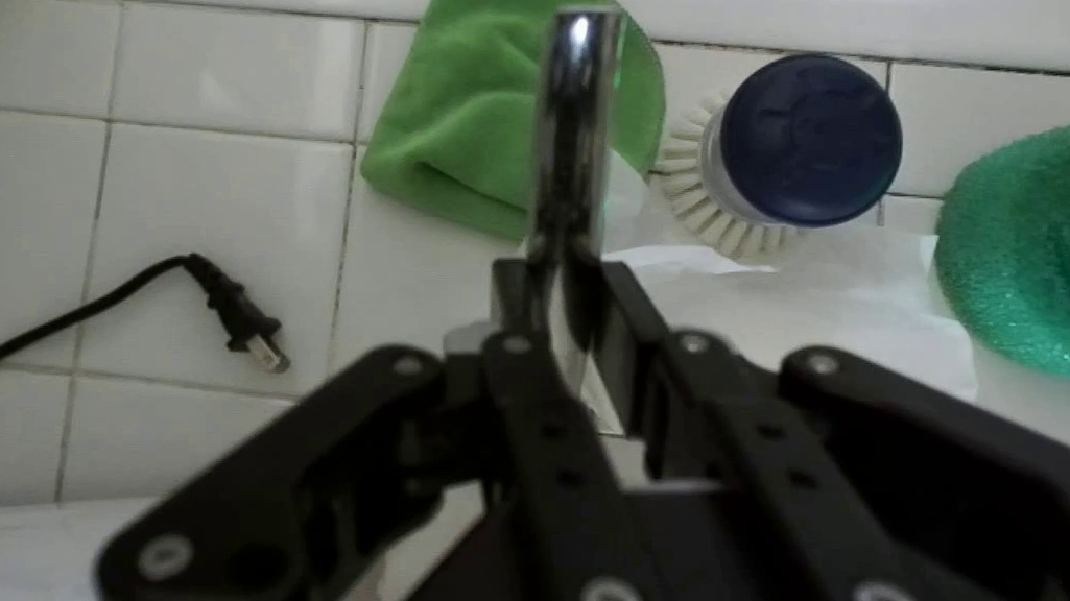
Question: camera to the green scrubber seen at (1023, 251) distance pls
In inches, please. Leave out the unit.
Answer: 11.0

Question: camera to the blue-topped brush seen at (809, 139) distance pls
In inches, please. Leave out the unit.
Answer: 9.9

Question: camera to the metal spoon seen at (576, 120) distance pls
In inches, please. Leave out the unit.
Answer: 6.7

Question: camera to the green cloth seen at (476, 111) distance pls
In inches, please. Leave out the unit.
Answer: 12.3

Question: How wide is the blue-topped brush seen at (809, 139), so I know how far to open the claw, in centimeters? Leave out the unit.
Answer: 5.6

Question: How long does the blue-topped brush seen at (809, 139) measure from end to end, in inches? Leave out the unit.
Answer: 3.6

